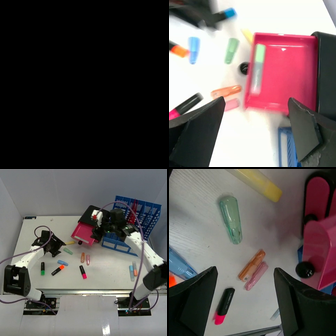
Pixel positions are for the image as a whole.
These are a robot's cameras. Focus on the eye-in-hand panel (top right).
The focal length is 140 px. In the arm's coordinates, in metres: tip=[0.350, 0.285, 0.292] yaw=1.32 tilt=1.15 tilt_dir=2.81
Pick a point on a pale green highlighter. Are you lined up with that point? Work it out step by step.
Pale green highlighter: at (257, 69)
Where the gripper would land if lowered vertically: (243, 113)
Offset right in the picture ~ 0.022 m
Offset up in the picture ~ 0.091 m
Picture right, in the arm's axes = (cos(yaw), sin(yaw)) = (cos(1.32), sin(1.32)) = (0.248, 0.969)
Picture up, in the arm's axes = (-sin(yaw), cos(yaw)) = (-0.969, 0.248)
Move = offset right * picture right + offset up * picture up = 0.022 * (0.248, 0.969) + 0.091 * (-0.969, 0.248) = (-0.083, 0.044) m
Goal = tip + move = (0.350, 0.285) + (-0.083, 0.044) = (0.267, 0.329) m
Length of the move = sqrt((-0.083)**2 + 0.044**2) = 0.094 m
Lined up (within 0.02 m)? 0.094 >= 0.02, so no
